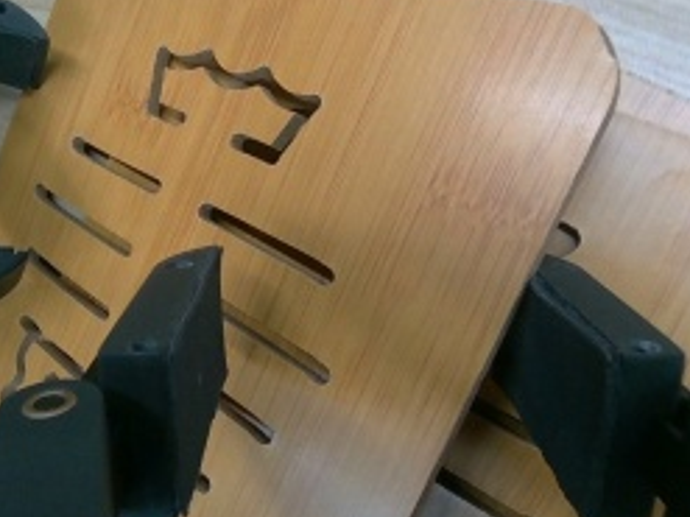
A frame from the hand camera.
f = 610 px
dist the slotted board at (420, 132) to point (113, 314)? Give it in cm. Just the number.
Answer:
7.3
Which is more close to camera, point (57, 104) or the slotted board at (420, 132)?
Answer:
slotted board at (420, 132)
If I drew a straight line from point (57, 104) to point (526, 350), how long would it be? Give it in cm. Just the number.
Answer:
12.2
